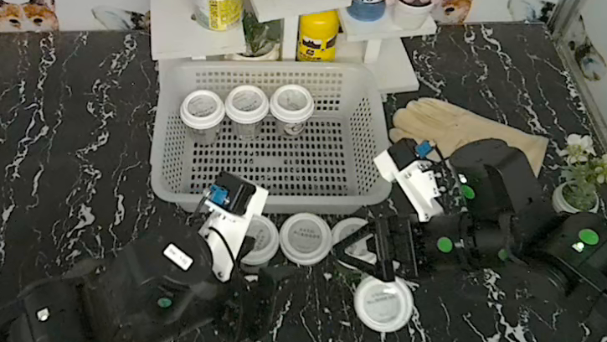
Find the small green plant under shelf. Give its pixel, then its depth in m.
(261, 37), 1.121 m
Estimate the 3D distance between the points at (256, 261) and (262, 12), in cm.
36.3
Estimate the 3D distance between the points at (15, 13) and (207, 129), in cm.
50.1
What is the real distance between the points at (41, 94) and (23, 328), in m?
0.723
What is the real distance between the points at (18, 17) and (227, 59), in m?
0.450
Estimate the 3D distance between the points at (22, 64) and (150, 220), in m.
0.430
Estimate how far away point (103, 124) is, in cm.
110.2
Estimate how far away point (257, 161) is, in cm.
104.2
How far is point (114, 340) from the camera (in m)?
0.482
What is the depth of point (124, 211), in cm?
99.2
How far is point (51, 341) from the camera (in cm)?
46.7
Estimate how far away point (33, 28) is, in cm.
126.2
